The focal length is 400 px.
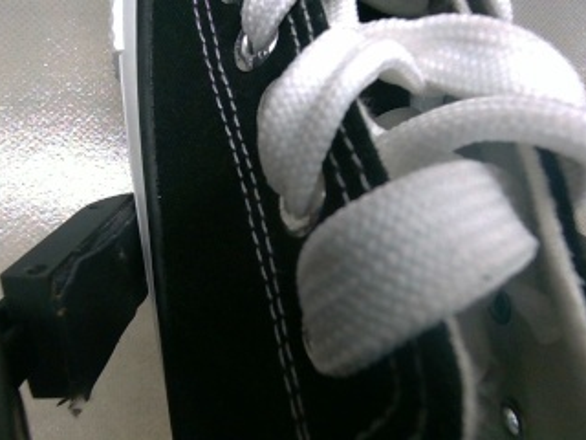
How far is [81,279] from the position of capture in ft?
0.23

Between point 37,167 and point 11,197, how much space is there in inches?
1.00

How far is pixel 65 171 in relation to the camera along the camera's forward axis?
26.9 centimetres

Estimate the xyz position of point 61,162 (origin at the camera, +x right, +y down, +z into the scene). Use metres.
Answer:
(-0.161, -0.040, 0.269)

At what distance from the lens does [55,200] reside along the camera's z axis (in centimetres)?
26.6

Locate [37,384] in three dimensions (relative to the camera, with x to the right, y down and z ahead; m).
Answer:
(-0.046, 0.029, 0.069)

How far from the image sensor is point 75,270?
7.0cm

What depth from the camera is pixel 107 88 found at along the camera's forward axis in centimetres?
27.9

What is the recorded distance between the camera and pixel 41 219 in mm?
262

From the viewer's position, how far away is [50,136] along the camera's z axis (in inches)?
10.57

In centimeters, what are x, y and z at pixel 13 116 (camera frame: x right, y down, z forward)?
(-19.1, -7.1, 26.4)

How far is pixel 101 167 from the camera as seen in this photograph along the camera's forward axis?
27.4cm

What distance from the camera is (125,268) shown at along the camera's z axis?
8.5 cm
